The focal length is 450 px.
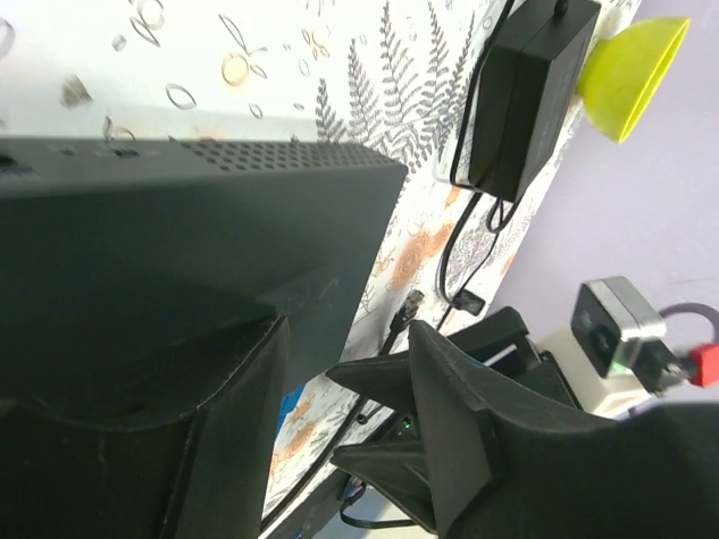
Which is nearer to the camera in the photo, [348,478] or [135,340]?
[135,340]

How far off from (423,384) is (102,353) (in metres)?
0.077

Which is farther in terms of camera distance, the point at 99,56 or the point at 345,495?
the point at 345,495

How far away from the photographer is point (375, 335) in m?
0.318

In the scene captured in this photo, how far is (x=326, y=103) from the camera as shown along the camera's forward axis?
0.154 meters

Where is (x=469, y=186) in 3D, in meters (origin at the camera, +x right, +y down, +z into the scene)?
(0.074, -0.056, 0.302)

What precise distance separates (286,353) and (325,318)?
0.083 feet

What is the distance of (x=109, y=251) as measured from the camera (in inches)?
3.24

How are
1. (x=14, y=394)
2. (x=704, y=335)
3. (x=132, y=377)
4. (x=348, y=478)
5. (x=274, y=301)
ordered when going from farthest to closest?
(x=704, y=335) → (x=348, y=478) → (x=274, y=301) → (x=132, y=377) → (x=14, y=394)

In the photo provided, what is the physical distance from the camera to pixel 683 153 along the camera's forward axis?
52.4 cm

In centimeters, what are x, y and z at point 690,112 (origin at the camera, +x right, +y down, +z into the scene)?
(37.6, -17.8, 51.1)

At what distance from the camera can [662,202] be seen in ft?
1.798

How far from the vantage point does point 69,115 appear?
91 mm

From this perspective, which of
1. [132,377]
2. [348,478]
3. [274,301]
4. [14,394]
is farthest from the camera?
[348,478]

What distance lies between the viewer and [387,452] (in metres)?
0.224

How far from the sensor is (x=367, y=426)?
0.435 m

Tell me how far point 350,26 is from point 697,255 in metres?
0.577

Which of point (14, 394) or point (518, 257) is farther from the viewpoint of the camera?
point (518, 257)

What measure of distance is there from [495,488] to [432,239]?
0.262 metres

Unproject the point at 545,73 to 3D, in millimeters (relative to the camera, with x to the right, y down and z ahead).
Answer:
(91, -96, 219)

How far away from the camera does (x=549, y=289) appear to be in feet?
2.165

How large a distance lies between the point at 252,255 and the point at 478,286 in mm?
441

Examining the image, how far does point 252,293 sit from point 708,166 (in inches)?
23.35
